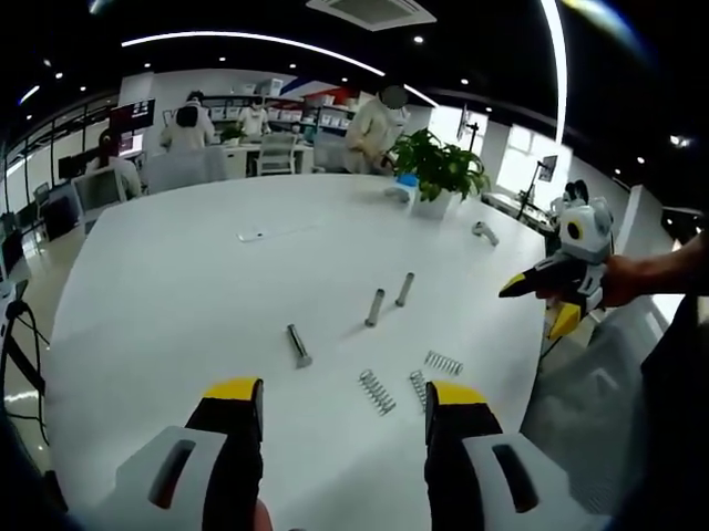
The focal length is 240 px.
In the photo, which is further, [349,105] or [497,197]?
[349,105]

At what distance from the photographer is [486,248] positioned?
0.707m

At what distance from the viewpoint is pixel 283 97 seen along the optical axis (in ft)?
13.462

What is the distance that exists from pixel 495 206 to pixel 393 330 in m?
3.389

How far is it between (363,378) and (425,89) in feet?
20.557

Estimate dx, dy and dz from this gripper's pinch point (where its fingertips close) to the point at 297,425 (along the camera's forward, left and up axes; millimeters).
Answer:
(72, 52, -85)

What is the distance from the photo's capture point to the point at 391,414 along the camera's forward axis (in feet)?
0.697

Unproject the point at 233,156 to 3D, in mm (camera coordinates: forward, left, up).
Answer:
(2301, 1383, 1426)

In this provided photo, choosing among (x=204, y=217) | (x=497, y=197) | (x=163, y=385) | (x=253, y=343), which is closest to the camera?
(x=163, y=385)

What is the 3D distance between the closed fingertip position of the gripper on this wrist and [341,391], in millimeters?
131

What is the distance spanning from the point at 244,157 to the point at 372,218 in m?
2.503

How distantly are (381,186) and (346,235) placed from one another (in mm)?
756

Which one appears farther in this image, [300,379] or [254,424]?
[300,379]

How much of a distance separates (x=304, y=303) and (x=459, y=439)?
0.297m

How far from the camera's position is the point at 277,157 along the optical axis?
2667 mm

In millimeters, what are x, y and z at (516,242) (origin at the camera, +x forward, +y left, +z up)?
(894, -796, 154)

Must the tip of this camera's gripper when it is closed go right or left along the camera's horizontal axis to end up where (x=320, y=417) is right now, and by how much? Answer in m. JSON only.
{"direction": "left", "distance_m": 0.031}

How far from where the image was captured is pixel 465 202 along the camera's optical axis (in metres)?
1.390

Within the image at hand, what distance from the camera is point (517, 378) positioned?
262 millimetres

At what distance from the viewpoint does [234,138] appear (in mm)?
2692

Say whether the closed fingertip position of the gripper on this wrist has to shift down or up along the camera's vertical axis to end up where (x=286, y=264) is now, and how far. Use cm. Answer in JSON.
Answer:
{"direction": "up", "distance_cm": 7.7}

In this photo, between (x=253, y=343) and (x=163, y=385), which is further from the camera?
(x=253, y=343)

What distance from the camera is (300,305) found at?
330 millimetres

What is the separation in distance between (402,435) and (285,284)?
0.899 feet

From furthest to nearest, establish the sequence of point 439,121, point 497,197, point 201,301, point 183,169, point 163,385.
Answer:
point 439,121 > point 497,197 > point 183,169 > point 201,301 > point 163,385

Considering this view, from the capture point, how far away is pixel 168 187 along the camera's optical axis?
77.9cm

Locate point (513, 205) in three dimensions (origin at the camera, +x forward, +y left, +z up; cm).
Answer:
(274.8, -245.7, 104.8)
